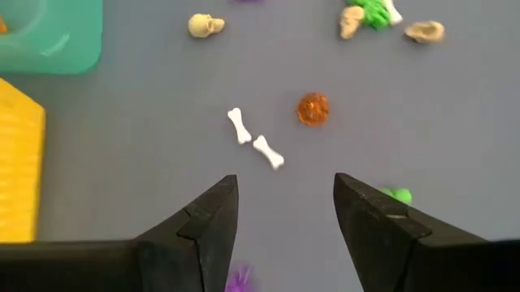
To center the yellow basket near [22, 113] on the tool axis, the gripper moves 0.148 meters to the left and 0.019 meters up.
In the gripper's forward direction, the gap from the tips to the yellow basket measures 0.053 meters.
Along the gripper's pointing direction, the small white bone near [261, 145] lies ahead of the fingertips by 0.081 meters.
